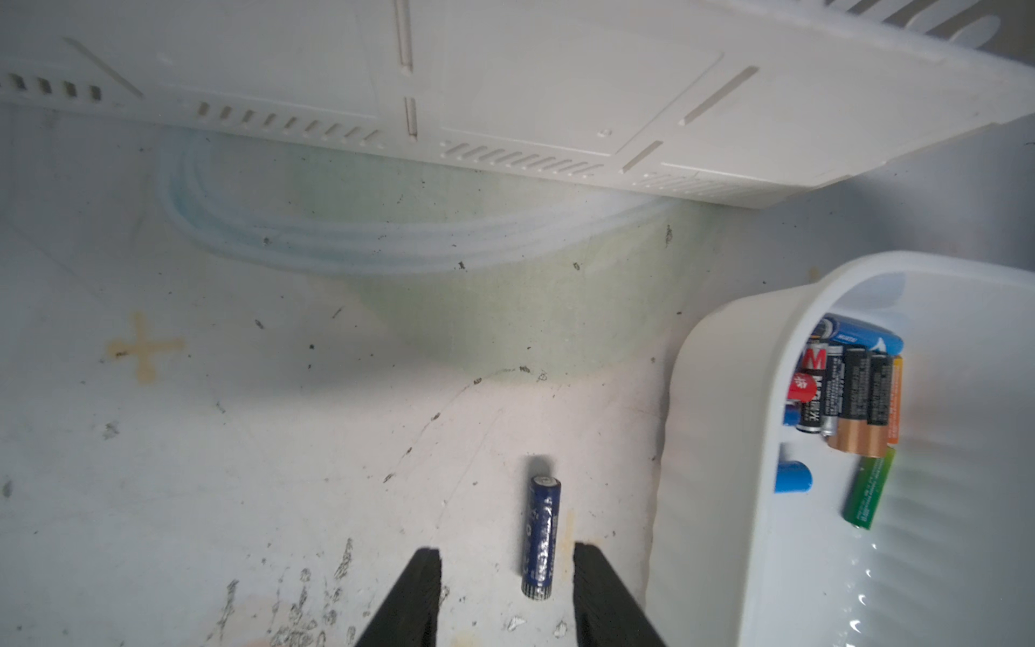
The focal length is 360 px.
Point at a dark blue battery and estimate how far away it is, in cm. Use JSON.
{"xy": [544, 486], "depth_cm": 15.3}
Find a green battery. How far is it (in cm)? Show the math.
Pixel: (860, 506)
Edges: (854, 525), (877, 458)
Span in pixels = √((877 - 854)² + (525 - 458)²) = 71 px
Real span ≈ 3.5 cm
Distance = focal length × real span / span in pixels = 360 × 3.5 / 71 = 17.7 cm
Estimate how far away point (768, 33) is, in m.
0.07
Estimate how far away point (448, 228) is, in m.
0.15
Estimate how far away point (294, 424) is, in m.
0.14
